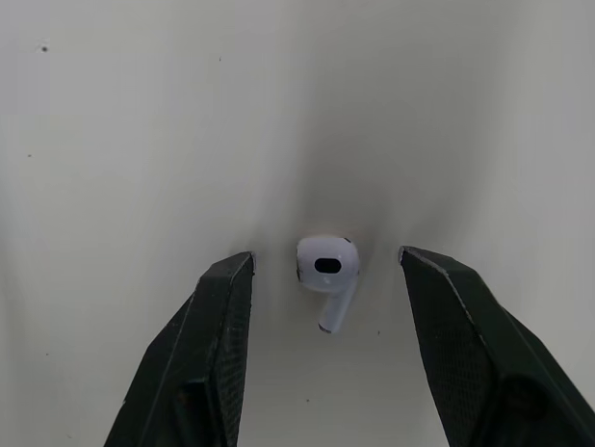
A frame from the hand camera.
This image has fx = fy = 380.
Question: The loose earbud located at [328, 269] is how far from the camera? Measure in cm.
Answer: I'd estimate 10.0cm.

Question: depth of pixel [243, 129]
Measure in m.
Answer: Depth: 0.094m.

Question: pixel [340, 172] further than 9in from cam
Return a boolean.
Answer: False

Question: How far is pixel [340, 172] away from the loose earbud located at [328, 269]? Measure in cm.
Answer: Roughly 2.5cm in a straight line.

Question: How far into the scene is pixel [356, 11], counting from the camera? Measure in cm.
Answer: Somewhere near 8.5cm.

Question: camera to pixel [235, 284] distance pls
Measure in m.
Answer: 0.079m or so.

